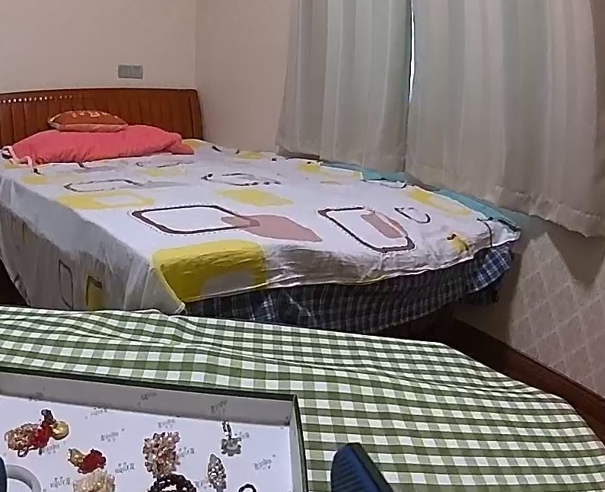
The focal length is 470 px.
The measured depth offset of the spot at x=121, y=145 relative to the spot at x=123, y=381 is 1745 mm.
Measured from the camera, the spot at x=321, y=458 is 410 mm away.
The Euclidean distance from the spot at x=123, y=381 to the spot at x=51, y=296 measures 819 mm.
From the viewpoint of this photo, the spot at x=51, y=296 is 1092 mm away.
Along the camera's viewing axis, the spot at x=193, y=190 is 1293 mm out.
